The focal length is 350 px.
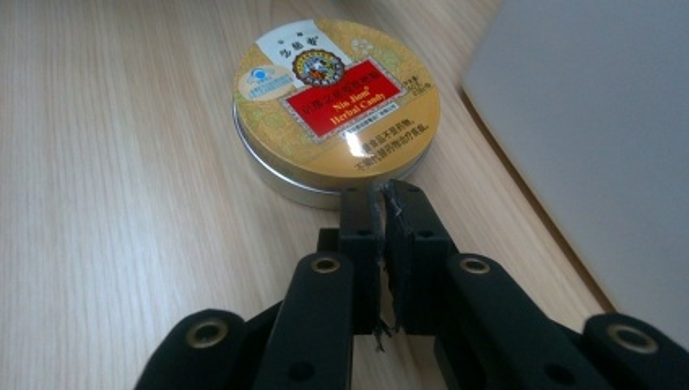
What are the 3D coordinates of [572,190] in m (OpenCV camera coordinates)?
(0.077, -0.002, 0.118)

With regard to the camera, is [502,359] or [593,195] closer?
[502,359]

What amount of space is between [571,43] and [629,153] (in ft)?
0.12

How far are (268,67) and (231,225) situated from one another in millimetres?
54

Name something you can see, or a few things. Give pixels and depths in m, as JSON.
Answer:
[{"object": "box", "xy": [592, 138], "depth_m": 0.106}]

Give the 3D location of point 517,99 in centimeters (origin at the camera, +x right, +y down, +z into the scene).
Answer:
(6.3, -3.4, 12.6)

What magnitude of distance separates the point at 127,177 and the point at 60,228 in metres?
0.02

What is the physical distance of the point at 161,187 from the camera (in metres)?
0.12

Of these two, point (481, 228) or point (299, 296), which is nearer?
point (299, 296)

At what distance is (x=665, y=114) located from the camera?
88mm

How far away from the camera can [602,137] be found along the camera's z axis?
0.340 ft

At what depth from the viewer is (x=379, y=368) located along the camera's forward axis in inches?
3.99

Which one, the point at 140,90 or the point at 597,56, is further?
the point at 140,90

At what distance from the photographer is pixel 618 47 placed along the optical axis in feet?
0.30

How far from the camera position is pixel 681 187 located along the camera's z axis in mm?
91

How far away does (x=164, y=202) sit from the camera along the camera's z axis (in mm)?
114

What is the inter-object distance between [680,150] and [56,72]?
0.20 metres

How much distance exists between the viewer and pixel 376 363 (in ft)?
0.33
